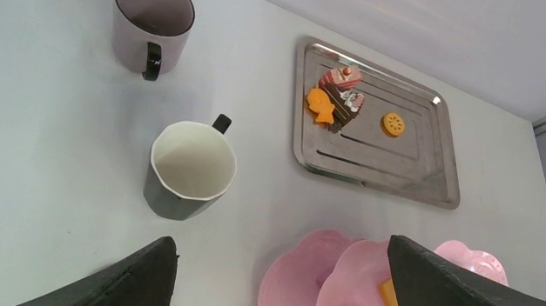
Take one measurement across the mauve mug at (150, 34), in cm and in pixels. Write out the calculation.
Actual size ~ 9.1 cm
Edges: (113, 34), (188, 34)
Size in the image = 188 - 113 = 75 px
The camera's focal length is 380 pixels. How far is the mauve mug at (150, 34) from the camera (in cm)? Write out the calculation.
Distance = focal length * actual size / size in the image = 380 * 9.1 / 75 = 46.1 cm
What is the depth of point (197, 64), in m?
0.529
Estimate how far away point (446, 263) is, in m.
0.109
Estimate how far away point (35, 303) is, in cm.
8.4
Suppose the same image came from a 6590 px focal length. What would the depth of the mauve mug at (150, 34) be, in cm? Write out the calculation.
Distance = focal length * actual size / size in the image = 6590 * 9.1 / 75 = 799.6 cm
